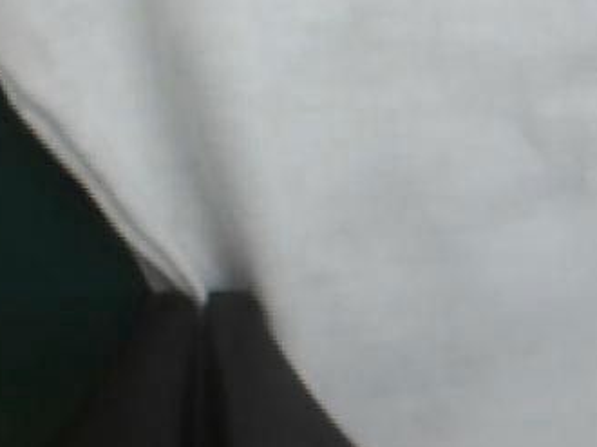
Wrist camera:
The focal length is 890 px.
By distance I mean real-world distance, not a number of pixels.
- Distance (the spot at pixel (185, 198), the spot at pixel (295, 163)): 1.5 cm.
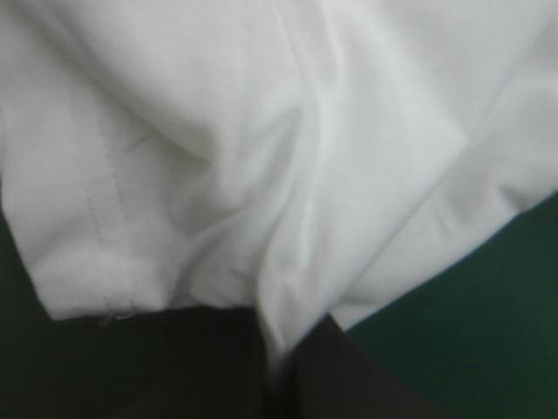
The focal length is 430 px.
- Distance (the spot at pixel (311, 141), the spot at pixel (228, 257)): 3.1 cm.
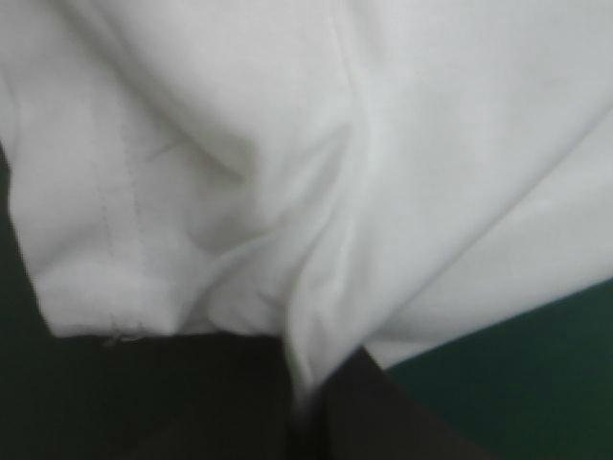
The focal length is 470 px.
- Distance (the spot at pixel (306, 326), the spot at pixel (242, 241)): 2.1 cm.
